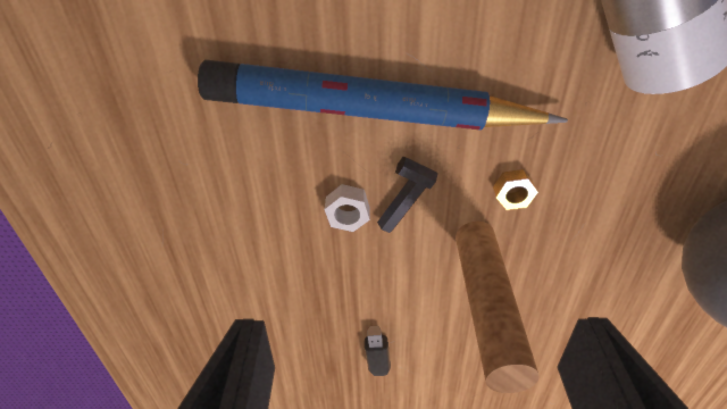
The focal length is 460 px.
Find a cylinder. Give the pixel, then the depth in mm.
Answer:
(494, 311), 191 mm

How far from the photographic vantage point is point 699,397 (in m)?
0.335

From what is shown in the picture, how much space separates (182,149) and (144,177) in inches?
1.06

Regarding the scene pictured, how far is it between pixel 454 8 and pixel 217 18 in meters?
0.089

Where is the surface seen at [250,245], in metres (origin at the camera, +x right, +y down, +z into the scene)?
(-0.060, 0.022, 0.247)

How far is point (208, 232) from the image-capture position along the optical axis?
242mm

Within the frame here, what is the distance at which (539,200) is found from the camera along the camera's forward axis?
0.226 m

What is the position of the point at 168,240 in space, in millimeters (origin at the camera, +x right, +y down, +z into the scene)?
(-103, 19, 246)

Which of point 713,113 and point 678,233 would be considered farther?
point 678,233

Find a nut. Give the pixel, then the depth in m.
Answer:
(347, 216), 0.229 m

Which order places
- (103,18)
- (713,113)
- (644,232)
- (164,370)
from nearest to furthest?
(103,18) < (713,113) < (644,232) < (164,370)

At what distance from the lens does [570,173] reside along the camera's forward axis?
216 mm

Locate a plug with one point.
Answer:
(377, 352)

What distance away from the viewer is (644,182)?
8.60 inches

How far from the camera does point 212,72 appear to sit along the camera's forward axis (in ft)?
0.571

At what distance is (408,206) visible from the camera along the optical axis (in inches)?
8.60

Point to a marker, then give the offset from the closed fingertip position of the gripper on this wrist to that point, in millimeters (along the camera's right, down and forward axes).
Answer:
(361,97), offset (-12, -70, 82)

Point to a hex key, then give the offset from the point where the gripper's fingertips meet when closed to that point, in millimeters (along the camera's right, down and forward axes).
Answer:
(408, 192), offset (9, -34, 118)

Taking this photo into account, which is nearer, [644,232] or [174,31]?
[174,31]

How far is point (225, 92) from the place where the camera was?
176 millimetres

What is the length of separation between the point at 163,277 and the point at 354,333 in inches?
4.70

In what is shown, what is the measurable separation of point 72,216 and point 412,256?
17.7 centimetres
